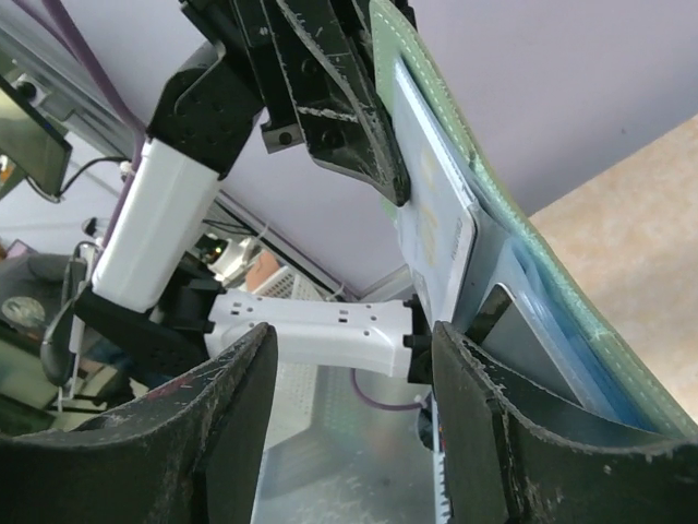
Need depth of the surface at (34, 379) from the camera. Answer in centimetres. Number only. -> 433.5
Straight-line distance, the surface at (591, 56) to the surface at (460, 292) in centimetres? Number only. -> 57.0
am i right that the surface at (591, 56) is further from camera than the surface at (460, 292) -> Yes.
